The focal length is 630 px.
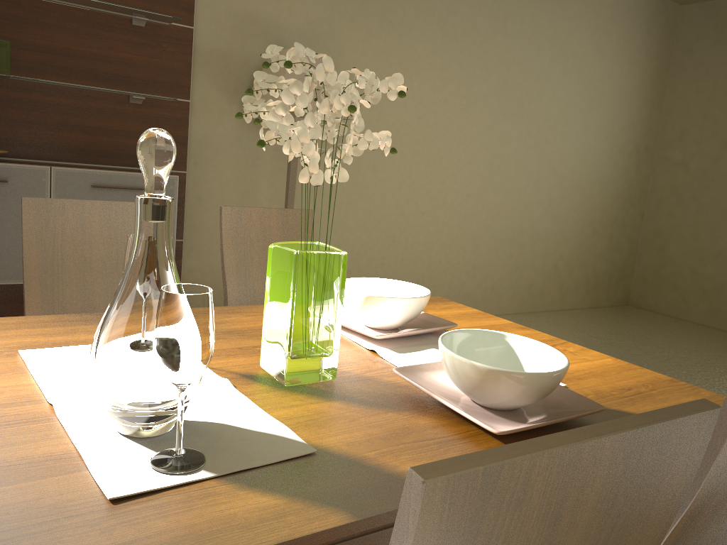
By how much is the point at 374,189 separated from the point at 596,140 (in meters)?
2.50

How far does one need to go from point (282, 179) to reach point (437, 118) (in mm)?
1359

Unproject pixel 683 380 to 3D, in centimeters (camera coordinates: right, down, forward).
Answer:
(211, 71, 416)

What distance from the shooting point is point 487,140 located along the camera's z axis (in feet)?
16.5

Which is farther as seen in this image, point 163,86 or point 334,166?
point 163,86

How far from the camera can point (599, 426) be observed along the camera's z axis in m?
0.50

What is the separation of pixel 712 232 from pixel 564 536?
20.5 ft

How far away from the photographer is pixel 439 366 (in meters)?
1.24

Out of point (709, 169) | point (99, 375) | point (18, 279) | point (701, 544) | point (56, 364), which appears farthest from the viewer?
point (709, 169)

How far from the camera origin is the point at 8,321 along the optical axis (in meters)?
1.36

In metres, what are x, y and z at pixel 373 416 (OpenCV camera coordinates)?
(0.02, 0.24, 1.05)

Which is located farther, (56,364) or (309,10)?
(309,10)

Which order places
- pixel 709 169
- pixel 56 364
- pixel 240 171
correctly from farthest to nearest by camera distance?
pixel 709 169 → pixel 240 171 → pixel 56 364

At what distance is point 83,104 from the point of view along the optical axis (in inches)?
131

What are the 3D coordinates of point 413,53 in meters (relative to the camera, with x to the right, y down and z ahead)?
(0.36, -1.56, 4.47)

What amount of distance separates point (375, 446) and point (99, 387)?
40 cm

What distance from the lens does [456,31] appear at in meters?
4.65

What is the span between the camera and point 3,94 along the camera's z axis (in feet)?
10.2

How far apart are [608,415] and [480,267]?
4155 mm

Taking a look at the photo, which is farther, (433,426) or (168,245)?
(433,426)

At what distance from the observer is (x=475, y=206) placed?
16.7 ft

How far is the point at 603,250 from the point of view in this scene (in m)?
6.18

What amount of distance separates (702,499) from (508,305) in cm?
482
